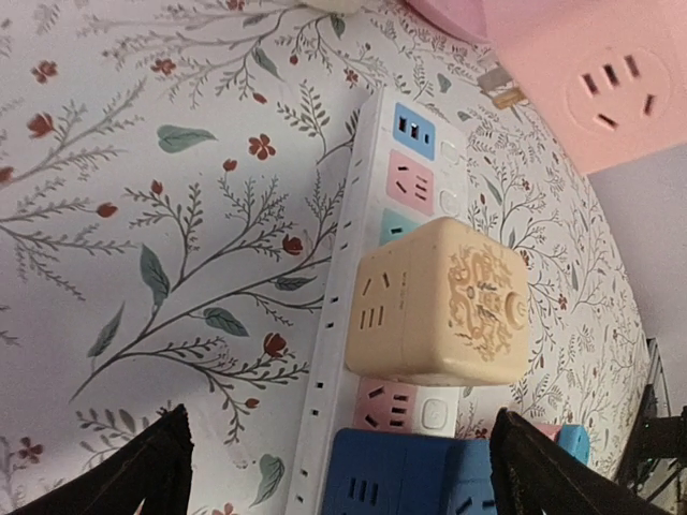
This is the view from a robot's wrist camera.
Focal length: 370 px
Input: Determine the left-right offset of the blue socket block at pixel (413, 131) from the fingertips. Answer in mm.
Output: Right by 46 millimeters
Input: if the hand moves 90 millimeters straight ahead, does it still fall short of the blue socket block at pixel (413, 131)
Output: Yes
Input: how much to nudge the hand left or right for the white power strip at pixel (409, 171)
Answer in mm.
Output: Right by 40 millimeters
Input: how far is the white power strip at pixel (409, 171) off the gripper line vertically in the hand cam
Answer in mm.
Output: Up by 40 millimeters
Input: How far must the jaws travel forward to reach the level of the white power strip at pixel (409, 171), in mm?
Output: 147 millimeters
